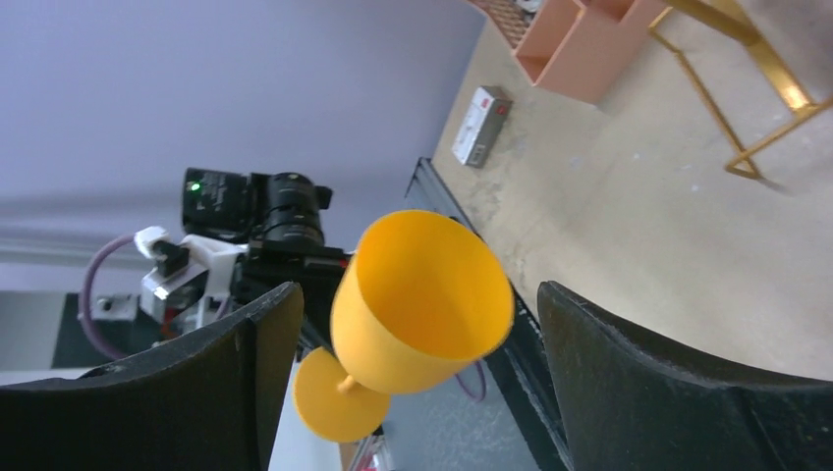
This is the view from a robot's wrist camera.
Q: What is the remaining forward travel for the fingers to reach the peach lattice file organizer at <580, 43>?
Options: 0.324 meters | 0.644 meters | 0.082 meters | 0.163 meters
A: 0.324 meters
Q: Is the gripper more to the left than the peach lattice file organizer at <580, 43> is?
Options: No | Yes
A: Yes
